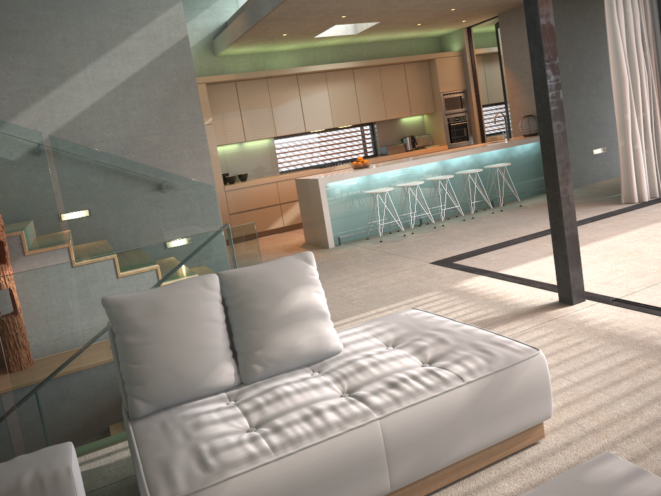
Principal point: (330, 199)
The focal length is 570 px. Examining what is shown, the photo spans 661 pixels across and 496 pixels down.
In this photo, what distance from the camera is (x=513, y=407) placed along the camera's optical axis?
2.23 metres

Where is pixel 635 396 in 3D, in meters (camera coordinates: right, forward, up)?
(1.39, 2.60, -0.89)

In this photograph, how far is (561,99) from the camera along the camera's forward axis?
12.4 feet

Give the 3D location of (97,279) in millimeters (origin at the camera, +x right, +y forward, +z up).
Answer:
(-1175, 2881, -403)

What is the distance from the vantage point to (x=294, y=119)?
939 cm

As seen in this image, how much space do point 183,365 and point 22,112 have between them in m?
4.52

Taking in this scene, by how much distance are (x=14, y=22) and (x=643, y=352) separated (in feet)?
19.9

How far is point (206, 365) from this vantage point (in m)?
2.37

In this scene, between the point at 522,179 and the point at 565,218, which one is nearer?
the point at 565,218

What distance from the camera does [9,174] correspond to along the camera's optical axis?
456cm

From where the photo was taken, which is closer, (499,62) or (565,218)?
(565,218)

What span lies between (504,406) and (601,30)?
8559mm

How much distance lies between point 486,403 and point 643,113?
6.09 meters

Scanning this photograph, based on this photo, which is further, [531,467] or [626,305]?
[626,305]

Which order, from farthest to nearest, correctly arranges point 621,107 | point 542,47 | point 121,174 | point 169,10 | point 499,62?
point 499,62 → point 621,107 → point 169,10 → point 121,174 → point 542,47

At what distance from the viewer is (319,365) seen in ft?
8.43

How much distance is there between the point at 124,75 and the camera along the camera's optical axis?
6.14 meters

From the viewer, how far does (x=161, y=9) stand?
20.6 ft

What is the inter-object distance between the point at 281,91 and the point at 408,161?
2734mm

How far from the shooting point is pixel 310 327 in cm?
255

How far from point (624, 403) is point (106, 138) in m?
5.35

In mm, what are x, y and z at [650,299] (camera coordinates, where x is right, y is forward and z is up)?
(2132, 3803, -666)

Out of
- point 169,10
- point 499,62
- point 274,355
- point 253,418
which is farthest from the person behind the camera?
point 499,62
